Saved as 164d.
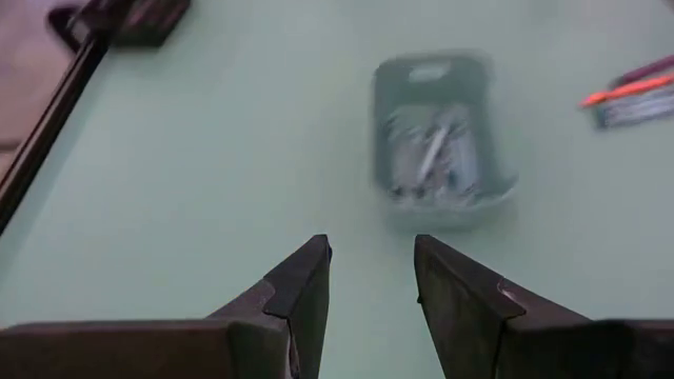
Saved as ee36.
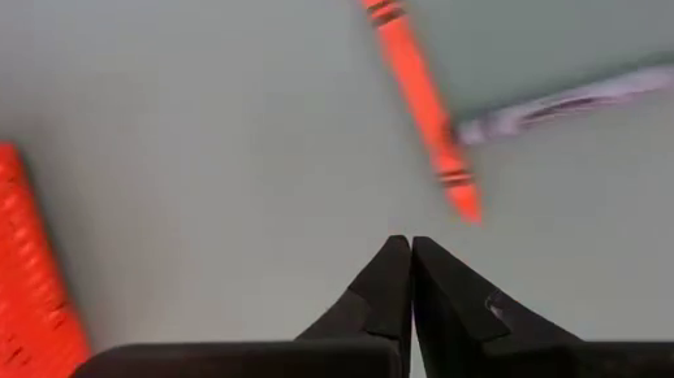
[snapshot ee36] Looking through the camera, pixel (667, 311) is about 15cm away.
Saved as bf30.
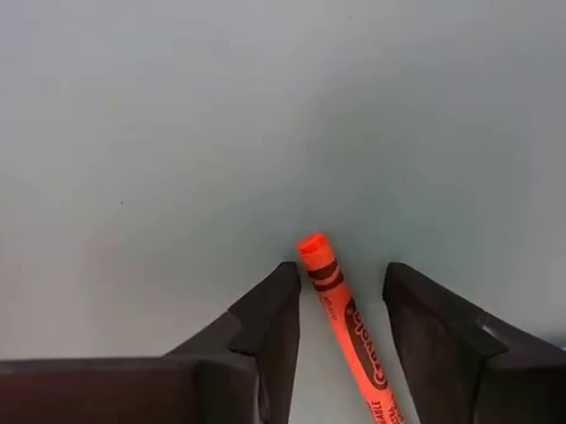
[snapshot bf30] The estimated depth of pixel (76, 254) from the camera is 10cm.
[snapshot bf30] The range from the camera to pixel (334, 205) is 9cm.
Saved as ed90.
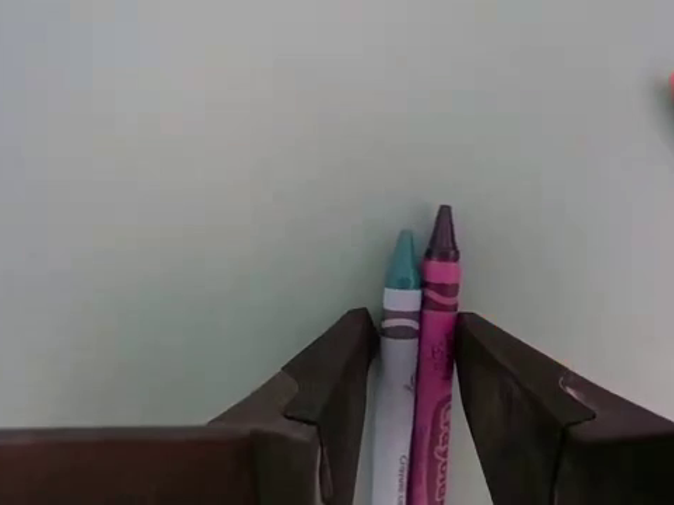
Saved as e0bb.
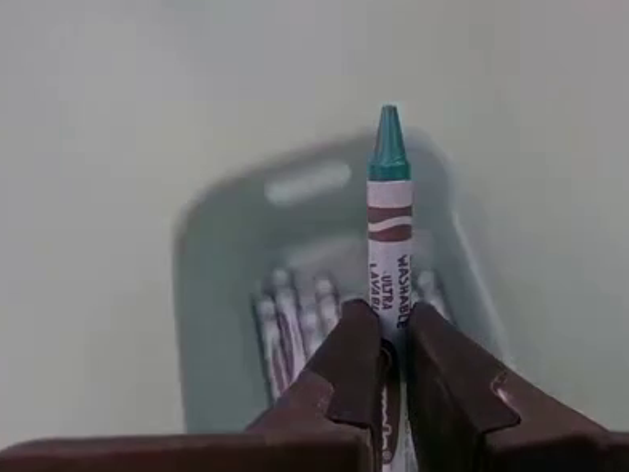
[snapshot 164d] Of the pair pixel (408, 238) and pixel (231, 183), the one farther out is pixel (231, 183).
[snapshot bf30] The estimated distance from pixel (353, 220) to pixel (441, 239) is 2cm.
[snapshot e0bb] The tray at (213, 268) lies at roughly 20cm from the camera.
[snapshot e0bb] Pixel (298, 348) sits 21cm from the camera.
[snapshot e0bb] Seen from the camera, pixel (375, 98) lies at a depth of 27cm.
